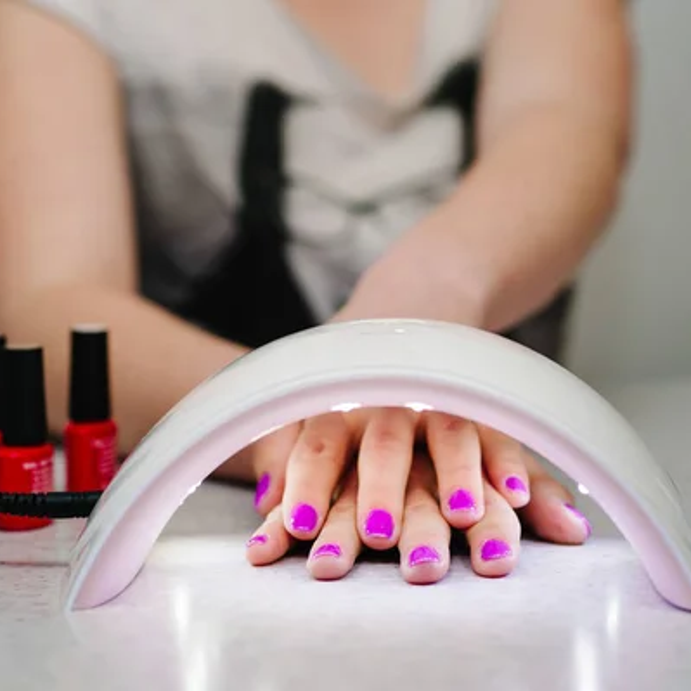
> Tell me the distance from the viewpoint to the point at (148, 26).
Around 97.1 cm.
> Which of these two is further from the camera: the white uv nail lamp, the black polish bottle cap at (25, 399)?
The black polish bottle cap.
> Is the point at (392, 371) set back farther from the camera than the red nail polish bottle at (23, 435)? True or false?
False.
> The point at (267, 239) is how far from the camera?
Around 99.7 cm.
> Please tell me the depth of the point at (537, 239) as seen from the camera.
Around 86.3 cm.
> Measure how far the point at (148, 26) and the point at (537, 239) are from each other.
Around 24.7 cm.
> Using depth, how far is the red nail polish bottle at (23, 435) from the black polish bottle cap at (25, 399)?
Around 1.4 cm.
